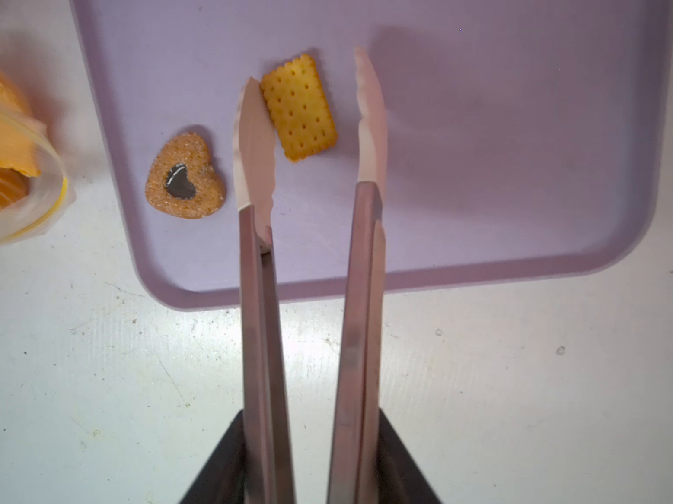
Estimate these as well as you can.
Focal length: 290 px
how far r the fingers from the cracker
No need to be exact. Say it as you would aloud.
Answer:
sixteen centimetres
How far are you from the heart cookie? Measure from the fingertips. No need to be exact. Say it as you would aloud.
Answer:
sixteen centimetres
I'm the arm. In my wrist camera, how far is the tray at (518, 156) above or below where I'm pointing? No need to be exact. Say it as you would aloud.
Answer:
up by six centimetres
Which way to the tray from the tool tip, left or right?
Answer:
right
What's the along-axis gap between the gripper tips and the tray? No need to be exact. Say it as you would aloud.
Answer:
twelve centimetres
